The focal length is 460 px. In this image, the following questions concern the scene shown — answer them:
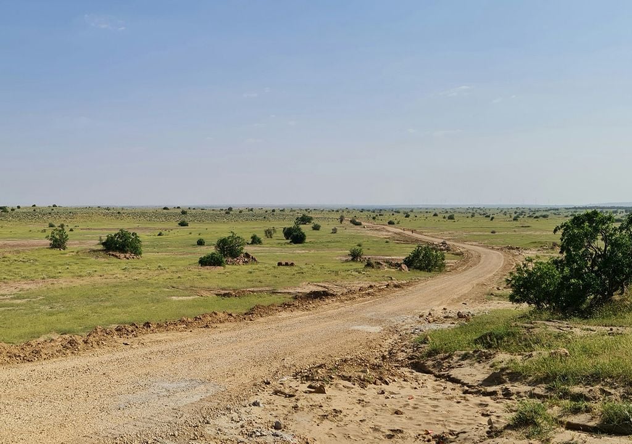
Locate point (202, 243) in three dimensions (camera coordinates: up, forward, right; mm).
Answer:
(-3260, 67812, -16945)

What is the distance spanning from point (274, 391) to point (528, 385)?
6733 millimetres

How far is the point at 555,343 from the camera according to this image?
1412 centimetres

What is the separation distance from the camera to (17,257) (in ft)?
152

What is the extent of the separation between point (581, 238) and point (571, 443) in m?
13.6

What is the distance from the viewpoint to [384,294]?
30.7 m

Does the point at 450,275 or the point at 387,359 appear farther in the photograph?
the point at 450,275

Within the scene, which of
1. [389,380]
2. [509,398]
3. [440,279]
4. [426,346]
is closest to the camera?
[509,398]

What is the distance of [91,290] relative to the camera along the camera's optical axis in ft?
96.6

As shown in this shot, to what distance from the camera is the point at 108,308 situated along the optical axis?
24250 millimetres

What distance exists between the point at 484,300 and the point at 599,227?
1104 cm

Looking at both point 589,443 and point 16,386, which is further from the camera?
point 16,386

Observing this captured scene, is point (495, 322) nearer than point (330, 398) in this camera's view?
No

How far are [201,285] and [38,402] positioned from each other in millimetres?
21684

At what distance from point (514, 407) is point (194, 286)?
1004 inches

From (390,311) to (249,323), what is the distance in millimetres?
7956

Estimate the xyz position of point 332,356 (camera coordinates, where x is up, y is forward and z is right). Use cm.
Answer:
(-480, 1630, 58)

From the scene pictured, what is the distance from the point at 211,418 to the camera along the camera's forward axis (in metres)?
10.7

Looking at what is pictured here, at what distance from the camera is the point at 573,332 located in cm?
1524

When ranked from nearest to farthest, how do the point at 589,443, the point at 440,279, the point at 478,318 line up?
the point at 589,443
the point at 478,318
the point at 440,279

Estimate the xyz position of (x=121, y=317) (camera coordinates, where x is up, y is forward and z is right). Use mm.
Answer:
(-4620, 21938, -9344)

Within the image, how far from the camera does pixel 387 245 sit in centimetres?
6969

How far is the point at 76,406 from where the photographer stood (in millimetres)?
11195
